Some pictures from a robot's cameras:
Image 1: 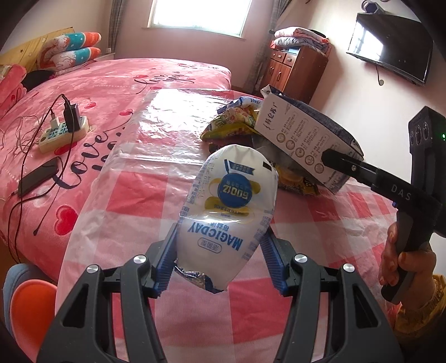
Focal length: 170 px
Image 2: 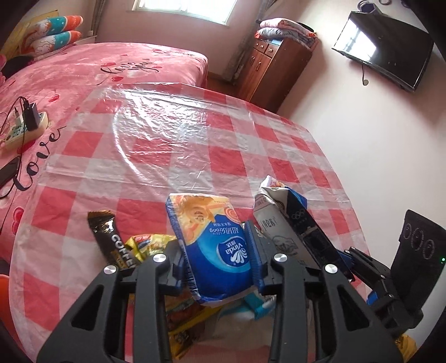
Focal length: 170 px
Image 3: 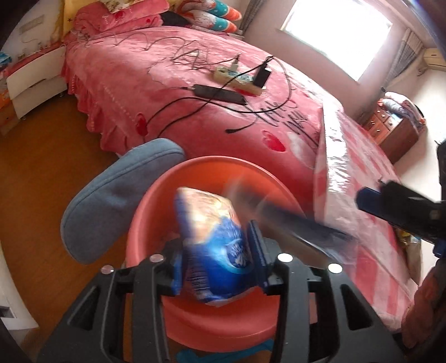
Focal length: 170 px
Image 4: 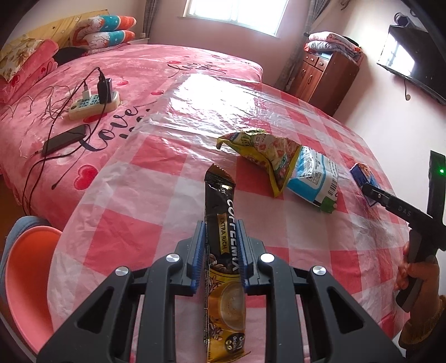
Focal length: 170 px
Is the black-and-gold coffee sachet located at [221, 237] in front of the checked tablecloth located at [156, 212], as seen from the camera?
yes
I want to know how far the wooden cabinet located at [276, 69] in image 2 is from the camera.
120.3cm
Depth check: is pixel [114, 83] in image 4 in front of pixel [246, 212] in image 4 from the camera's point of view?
no
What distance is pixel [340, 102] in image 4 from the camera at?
120.4cm
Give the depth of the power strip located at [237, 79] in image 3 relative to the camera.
45.6cm
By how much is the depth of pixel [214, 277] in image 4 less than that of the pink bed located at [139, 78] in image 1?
57.4cm
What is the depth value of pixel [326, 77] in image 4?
107.7cm
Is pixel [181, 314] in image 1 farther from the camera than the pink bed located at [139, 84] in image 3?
no
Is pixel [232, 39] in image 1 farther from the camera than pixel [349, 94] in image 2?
yes
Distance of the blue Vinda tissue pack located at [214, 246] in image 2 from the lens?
9.1cm
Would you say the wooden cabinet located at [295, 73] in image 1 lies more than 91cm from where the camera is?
yes
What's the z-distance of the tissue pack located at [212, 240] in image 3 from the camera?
9.1cm
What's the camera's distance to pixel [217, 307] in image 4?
8.3cm
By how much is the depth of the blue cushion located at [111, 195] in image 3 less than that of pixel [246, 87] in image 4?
19.8cm
